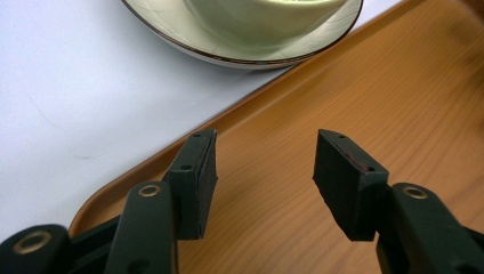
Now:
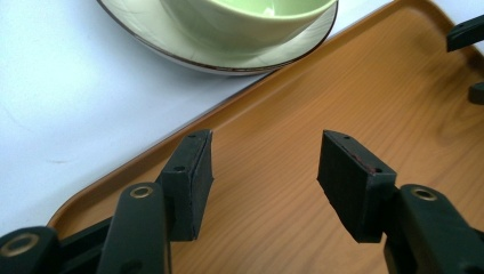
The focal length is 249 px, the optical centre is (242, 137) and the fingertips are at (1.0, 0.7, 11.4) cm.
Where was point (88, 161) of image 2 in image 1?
[114, 158]
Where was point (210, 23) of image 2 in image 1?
[230, 14]
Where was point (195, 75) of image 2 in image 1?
[217, 71]
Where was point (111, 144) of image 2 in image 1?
[135, 141]
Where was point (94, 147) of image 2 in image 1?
[119, 144]
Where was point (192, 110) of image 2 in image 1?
[213, 106]
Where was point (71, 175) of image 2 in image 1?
[98, 171]
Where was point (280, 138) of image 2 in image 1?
[301, 136]
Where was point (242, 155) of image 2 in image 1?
[258, 156]
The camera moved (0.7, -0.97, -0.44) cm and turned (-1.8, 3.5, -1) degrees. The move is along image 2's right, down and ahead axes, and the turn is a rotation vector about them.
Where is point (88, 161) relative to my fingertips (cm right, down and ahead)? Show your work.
Same point in image 1: (114, 158)
Lens distortion: small
Without the rotation = (114, 158) rotated by (1.8, -3.5, 1) degrees = (94, 148)
Parallax in y = 148 − 161 = -13 px
Pixels from centre = 148 − 137 = 11 px
Depth = (focal length × move down − pixels from centre × move ahead) ÷ parallax = (249 × (-0.97) − 11 × (-0.44)) ÷ (-13) = (-241.53 − (-4.84)) ÷ (-13) = -236.69 ÷ (-13) = 18.2 cm
Right of the camera ≈ -11.4 cm
Down from the camera ≈ 1.8 cm
Offset = (right, down, depth) − fingertips = (-11.4, 1.8, 18.2) − (1.0, 0.7, 11.4) = (-12.4, 1.1, 6.8) cm
Between the fingers? no
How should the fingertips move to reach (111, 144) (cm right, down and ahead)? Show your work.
Same point in image 1: (135, 141)
Lens distortion: small
Without the rotation = (135, 141) rotated by (1.8, -3.5, 1) degrees = (116, 131)
Parallax in y = 131 − 144 = -13 px
Pixels from centre = 131 − 137 = -6 px
Depth = (focal length × move down − pixels from centre × move ahead) ÷ parallax = (249 × (-0.97) − (-6) × (-0.44)) ÷ (-13) = (-241.53 − 2.64) ÷ (-13) = -244.17 ÷ (-13) = 18.8 cm
Right of the camera = (x − centre x) × depth ÷ focal length = (111 − 242) × 18.8 ÷ 249 = -9.9 cm
Down from the camera = (y − centre y) × depth ÷ focal length = (144 − 137) × 18.8 ÷ 249 = 0.5 cm
Offset = (right, down, depth) − fingertips = (-9.9, 0.5, 18.8) − (1.0, 0.7, 11.4) = (-10.9, -0.2, 7.4) cm
Between the fingers? no
